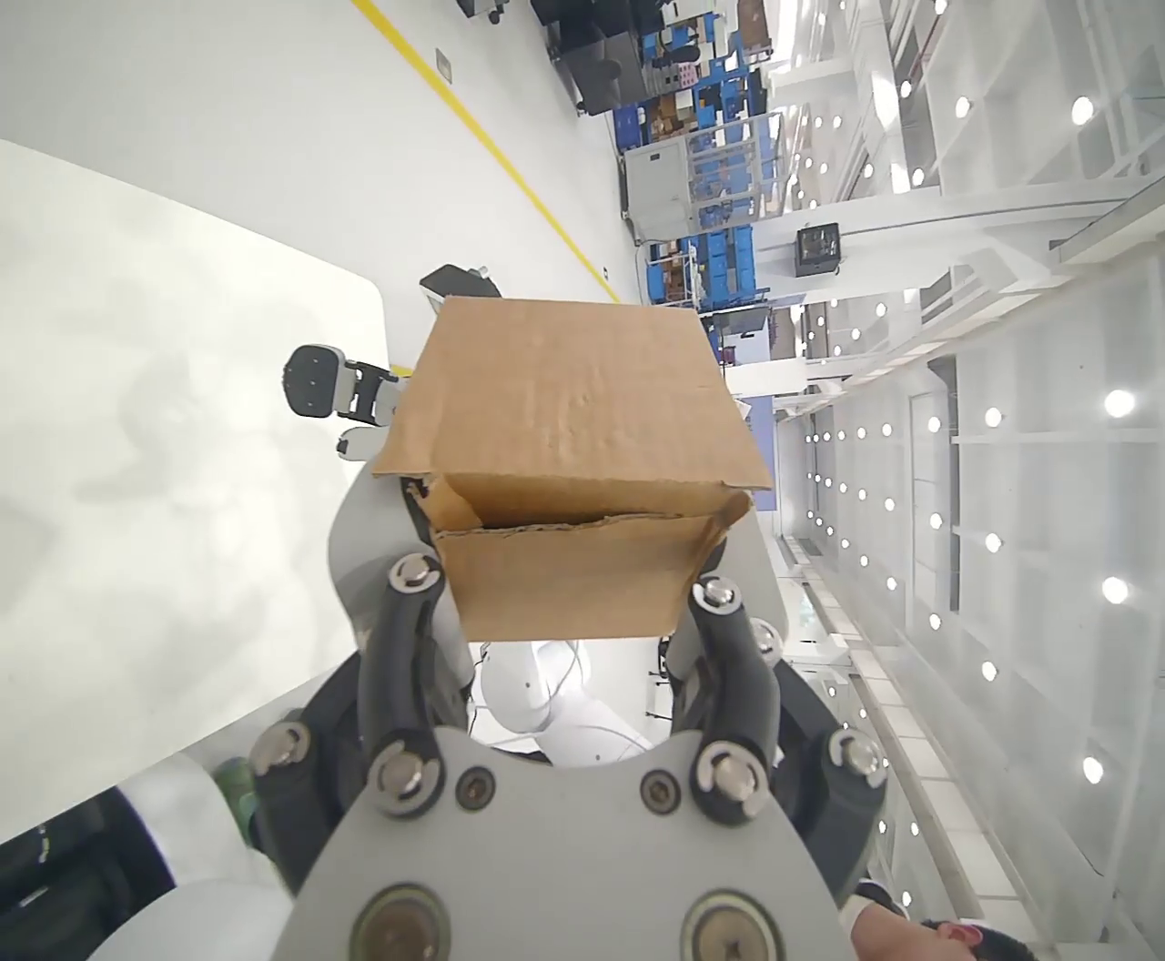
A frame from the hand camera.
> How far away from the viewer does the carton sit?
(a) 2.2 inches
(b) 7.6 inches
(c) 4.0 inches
(c) 4.0 inches
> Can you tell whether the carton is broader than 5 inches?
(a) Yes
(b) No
(b) No
